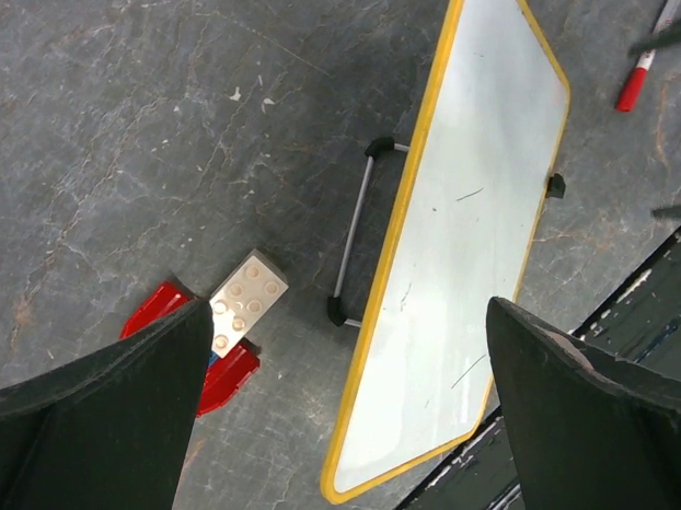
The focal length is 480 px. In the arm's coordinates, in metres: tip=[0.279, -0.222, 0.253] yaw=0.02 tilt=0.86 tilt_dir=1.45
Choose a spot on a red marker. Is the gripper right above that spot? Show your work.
Red marker: at (637, 77)
Going straight down, the gripper lands at: (303, 262)
Error right in the image ≈ 0.298 m
Error up in the image ≈ 0.161 m
Image right, in the arm's axes = (cos(yaw), sin(yaw)) = (cos(0.02), sin(0.02)) = (1.000, 0.020)
Image up, in the arm's axes = (-sin(yaw), cos(yaw)) = (-0.020, 1.000)
Move = error right * image right + error up * image up = 0.298 * (1.000, 0.020) + 0.161 * (-0.020, 1.000) = (0.295, 0.167) m
Target = tip + move = (0.279, -0.222) + (0.295, 0.167) = (0.574, -0.055) m
Distance to move = sqrt(0.295^2 + 0.167^2) = 0.339 m
Lined up (within 0.02 m)? 0.339 >= 0.02, so no
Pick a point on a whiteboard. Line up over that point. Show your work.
Whiteboard: at (495, 99)
Going straight down, the gripper lands at: (303, 262)
Error right in the image ≈ 0.107 m
Error up in the image ≈ 0.102 m
Image right, in the arm's axes = (cos(yaw), sin(yaw)) = (cos(0.02), sin(0.02)) = (1.000, 0.020)
Image up, in the arm's axes = (-sin(yaw), cos(yaw)) = (-0.020, 1.000)
Move = error right * image right + error up * image up = 0.107 * (1.000, 0.020) + 0.102 * (-0.020, 1.000) = (0.105, 0.104) m
Target = tip + move = (0.279, -0.222) + (0.105, 0.104) = (0.384, -0.118) m
Distance to move = sqrt(0.105^2 + 0.104^2) = 0.148 m
Lined up before the move (within 0.02 m)? 0.148 >= 0.02, so no
